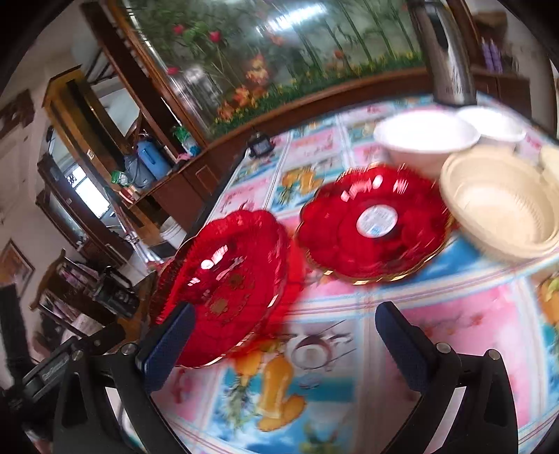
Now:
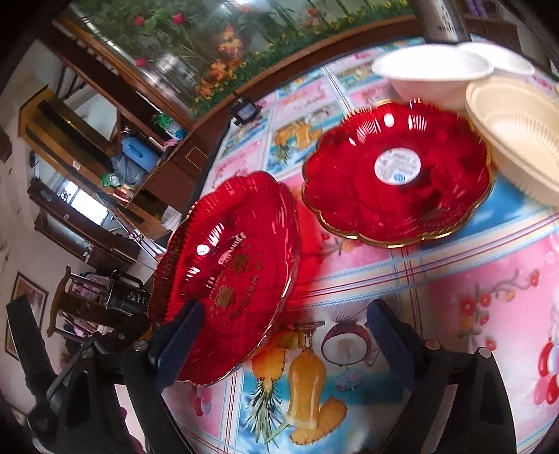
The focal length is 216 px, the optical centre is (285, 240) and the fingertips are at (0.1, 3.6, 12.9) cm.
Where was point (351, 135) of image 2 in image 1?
[344, 190]
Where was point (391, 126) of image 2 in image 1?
[379, 187]
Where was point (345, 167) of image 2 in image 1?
[334, 217]
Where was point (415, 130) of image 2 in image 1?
[397, 192]
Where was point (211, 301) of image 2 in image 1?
[206, 308]
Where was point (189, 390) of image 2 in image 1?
[172, 382]
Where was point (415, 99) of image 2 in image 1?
[403, 164]
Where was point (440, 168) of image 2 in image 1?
[411, 226]
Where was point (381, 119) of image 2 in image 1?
[372, 180]
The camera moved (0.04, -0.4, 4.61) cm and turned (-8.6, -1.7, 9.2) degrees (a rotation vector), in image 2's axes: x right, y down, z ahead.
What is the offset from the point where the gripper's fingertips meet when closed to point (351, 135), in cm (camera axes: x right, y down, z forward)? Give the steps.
Same point in image 1: (344, 190)
Lens distortion: too large to triangulate
Depth by eye ≈ 18.0 cm
Right of the camera ≈ 6.3 cm
Down from the camera ≈ -9.9 cm
From the fingertips = (right, down, depth) - fingertips = (6.3, -9.9, 18.0) - (0.1, 3.6, 12.9) = (6.2, -13.5, 5.1) cm
Between the fingers? no
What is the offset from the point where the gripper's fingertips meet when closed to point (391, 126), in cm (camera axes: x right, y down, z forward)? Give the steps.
Same point in image 1: (379, 187)
Lens distortion: too large to triangulate
Depth by eye ≈ 16.4 cm
Right of the camera ≈ 10.0 cm
Down from the camera ≈ -10.7 cm
From the fingertips = (right, down, depth) - fingertips = (10.0, -10.7, 16.4) - (0.1, 3.6, 12.9) = (9.9, -14.3, 3.5) cm
Between the fingers? no
